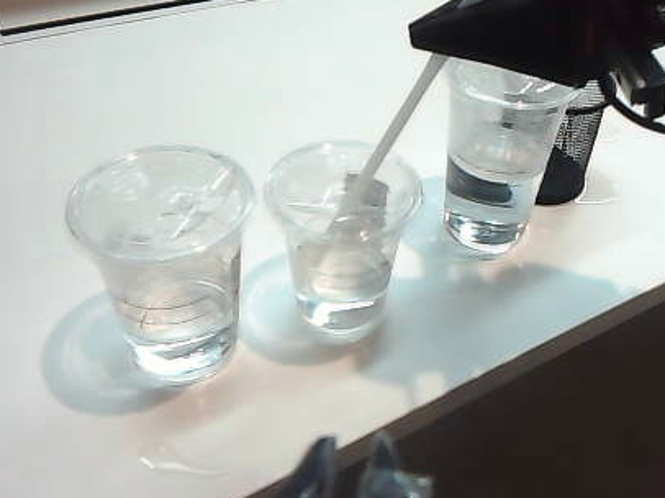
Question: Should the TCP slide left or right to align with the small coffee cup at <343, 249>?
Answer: left

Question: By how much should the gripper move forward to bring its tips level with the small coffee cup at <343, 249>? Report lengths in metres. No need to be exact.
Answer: around 0.31m

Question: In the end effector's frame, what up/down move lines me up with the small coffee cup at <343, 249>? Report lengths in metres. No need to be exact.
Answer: 0.18m down

